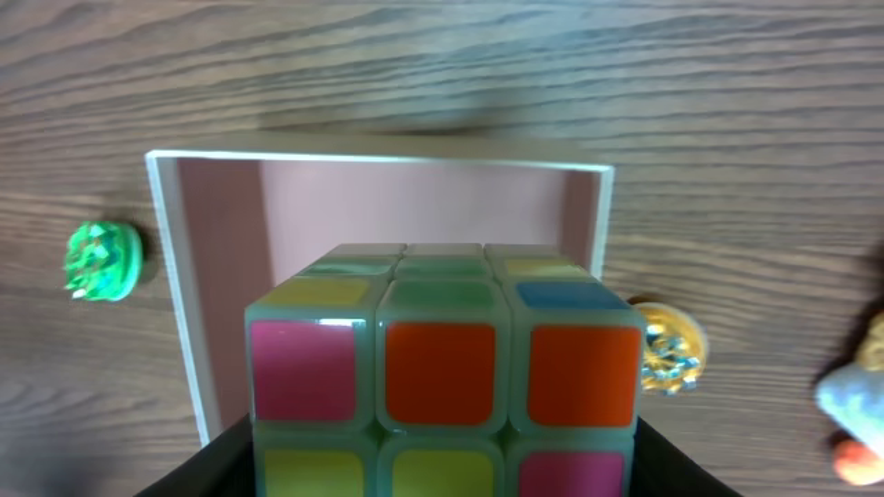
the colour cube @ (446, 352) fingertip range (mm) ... 39
